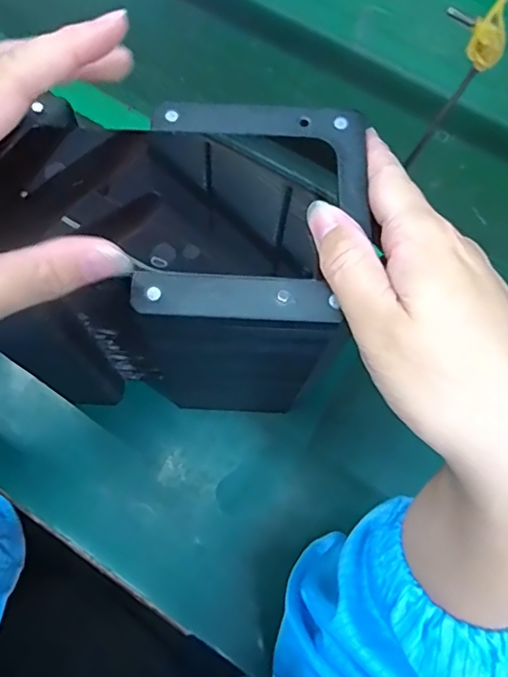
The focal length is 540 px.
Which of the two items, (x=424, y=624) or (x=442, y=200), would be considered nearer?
(x=424, y=624)

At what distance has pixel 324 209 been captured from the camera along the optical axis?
23.1 cm

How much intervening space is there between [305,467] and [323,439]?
0.026m

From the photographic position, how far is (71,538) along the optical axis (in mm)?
409

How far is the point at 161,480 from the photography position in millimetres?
423

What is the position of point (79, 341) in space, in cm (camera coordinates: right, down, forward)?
(-10.3, 0.1, 31.7)

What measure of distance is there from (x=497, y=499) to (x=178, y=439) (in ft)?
0.910

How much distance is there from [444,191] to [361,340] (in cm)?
38.4

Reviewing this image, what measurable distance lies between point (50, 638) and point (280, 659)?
0.164 metres

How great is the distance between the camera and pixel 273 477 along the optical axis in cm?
42.3

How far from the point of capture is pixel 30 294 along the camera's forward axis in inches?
7.79

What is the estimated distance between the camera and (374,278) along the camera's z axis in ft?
0.681

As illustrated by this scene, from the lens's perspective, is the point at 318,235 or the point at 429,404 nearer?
the point at 429,404

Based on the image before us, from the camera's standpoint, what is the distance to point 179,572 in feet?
1.330

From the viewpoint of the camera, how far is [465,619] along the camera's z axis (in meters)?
0.236

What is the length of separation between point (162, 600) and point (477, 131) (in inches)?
20.62

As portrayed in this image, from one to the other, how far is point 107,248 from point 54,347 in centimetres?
14.3

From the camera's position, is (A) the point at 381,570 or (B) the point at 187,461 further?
(B) the point at 187,461

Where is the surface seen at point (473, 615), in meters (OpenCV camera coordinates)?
(0.089, 0.111, 0.234)

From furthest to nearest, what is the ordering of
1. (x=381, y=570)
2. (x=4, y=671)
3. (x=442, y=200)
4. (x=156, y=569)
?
(x=442, y=200) → (x=156, y=569) → (x=4, y=671) → (x=381, y=570)

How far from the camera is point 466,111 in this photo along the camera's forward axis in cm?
56.2

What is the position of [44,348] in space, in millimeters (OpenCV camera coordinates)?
(-124, 5, 316)

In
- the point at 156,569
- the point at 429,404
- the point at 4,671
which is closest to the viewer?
the point at 429,404
